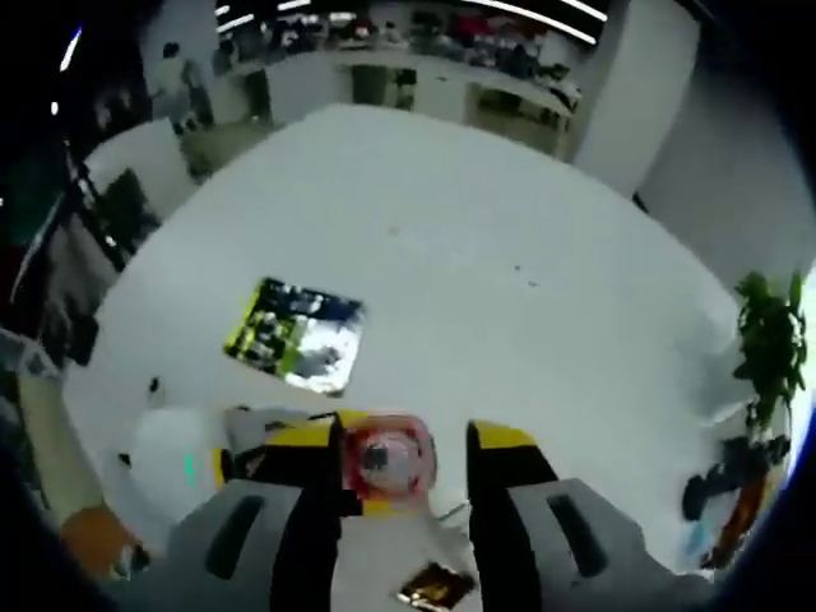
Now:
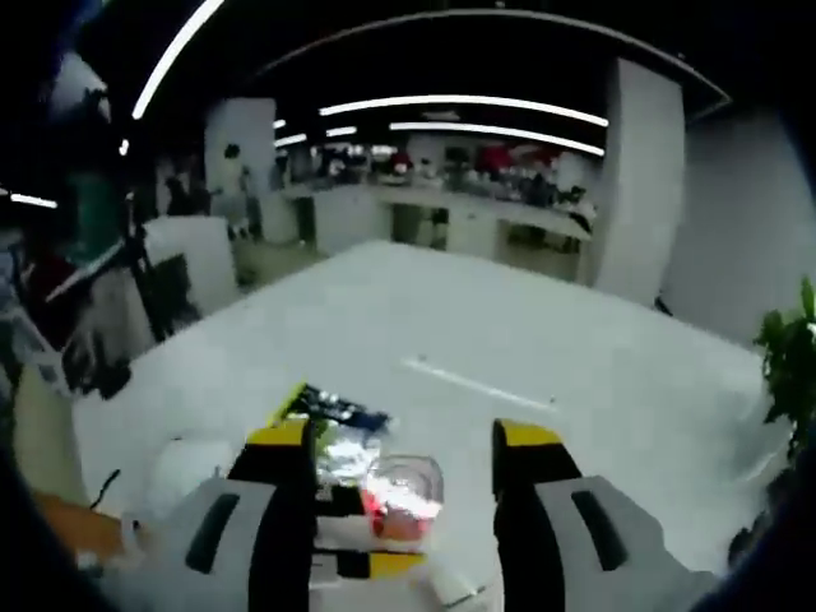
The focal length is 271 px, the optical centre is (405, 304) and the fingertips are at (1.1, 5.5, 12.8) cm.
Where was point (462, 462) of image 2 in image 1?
[440, 358]
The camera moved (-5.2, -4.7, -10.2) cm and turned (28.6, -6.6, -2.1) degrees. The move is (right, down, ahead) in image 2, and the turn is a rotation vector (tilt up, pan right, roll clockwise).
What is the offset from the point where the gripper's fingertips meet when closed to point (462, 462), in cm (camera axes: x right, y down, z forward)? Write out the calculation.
In image 1: (440, 358)
Lens distortion: too large to triangulate
Depth by eye: about 29.2 cm
Right of the camera: about 7.1 cm
Down from the camera: about 19.7 cm
Offset = (right, down, depth) - fingertips = (7.1, 19.7, 29.2) - (1.1, 5.5, 12.8) = (6.0, 14.2, 16.4) cm
Would closing now pinch that exact spot? no
